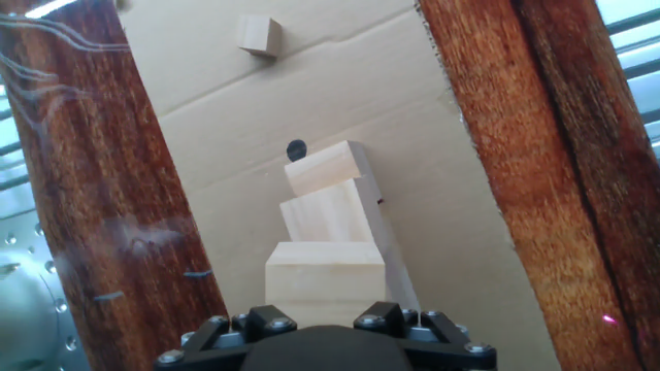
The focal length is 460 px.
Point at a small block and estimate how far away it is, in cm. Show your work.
Location: (260, 30)
Edges: (239, 33), (281, 37)
Apparent span = sqrt((281 - 239)^2 + (37 - 33)^2) = 42 px
Actual span: about 3.9 cm
Distance from the camera = focal length * actual span / apparent span = 460 * 3.9 / 42 = 42.7 cm
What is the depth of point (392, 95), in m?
0.432
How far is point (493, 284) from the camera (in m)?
0.422
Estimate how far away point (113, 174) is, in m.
0.519
